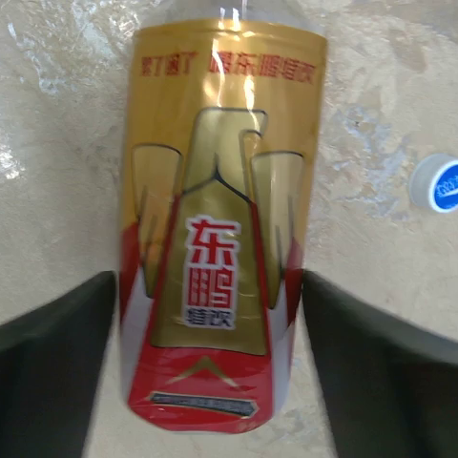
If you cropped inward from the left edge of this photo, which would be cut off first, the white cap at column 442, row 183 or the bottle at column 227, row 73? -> the bottle
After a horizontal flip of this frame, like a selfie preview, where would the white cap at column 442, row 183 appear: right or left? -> left
